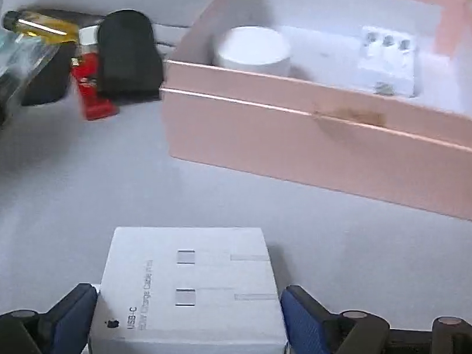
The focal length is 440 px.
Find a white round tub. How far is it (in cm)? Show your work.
Pixel: (252, 52)
Endpoints: (217, 44), (291, 54)
Apparent span = sqrt((291 - 217)^2 + (54 - 44)^2) = 75 px
Real span: about 5.0 cm
Distance = focal length * real span / apparent span = 440 * 5.0 / 75 = 29.3 cm
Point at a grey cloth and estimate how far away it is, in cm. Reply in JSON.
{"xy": [5, 204], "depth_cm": 24.8}
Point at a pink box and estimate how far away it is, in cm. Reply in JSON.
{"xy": [345, 141], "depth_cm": 21.2}
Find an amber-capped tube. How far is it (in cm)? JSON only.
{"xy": [46, 24], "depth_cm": 39.0}
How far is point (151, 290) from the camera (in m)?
0.134
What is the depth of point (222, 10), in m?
0.307
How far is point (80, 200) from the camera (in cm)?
24.8
